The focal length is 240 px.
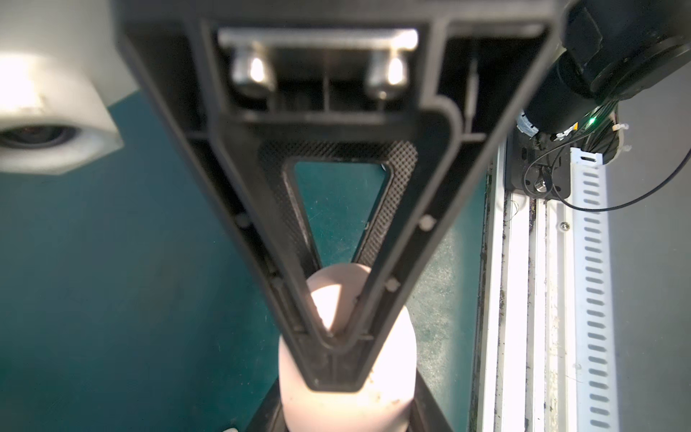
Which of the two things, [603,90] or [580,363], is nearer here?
[603,90]

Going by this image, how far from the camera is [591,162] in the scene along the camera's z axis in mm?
301

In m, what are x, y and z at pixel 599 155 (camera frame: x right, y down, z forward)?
(0.323, -0.100, 0.302)

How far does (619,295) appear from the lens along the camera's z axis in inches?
10.39

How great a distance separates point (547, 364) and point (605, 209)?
186mm

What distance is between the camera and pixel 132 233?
27.2 cm

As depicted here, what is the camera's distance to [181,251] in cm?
26.8

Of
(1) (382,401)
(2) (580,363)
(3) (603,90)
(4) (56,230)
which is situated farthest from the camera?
(4) (56,230)

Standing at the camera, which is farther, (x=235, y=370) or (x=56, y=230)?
(x=56, y=230)

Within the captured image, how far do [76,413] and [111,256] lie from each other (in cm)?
14.3

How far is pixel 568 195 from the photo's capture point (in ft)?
0.922

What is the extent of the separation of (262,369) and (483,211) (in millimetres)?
293

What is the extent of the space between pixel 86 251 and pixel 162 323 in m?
0.119

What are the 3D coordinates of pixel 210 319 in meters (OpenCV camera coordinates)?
(-0.134, 0.077, 0.252)

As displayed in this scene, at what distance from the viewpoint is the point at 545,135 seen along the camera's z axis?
286 mm

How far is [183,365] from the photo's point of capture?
24.2cm

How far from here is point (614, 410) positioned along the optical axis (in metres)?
0.237

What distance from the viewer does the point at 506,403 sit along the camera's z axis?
0.786ft

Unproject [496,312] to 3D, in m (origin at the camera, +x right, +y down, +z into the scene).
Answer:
(0.169, 0.072, 0.261)

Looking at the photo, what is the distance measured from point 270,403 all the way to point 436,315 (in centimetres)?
22.9

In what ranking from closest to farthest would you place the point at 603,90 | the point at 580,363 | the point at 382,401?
1. the point at 382,401
2. the point at 603,90
3. the point at 580,363

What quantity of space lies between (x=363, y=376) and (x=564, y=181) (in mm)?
350

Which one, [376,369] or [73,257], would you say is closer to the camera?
[376,369]
